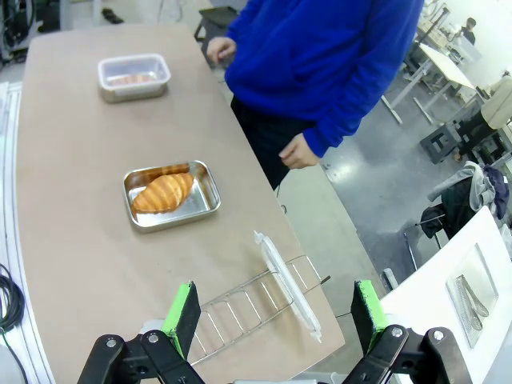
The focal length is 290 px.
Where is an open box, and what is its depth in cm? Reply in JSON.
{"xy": [204, 204], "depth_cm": 63.6}
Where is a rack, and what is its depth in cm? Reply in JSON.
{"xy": [256, 308], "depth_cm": 56.3}
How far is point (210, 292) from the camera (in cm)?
54.7
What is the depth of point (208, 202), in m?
0.638
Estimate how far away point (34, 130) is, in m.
0.555
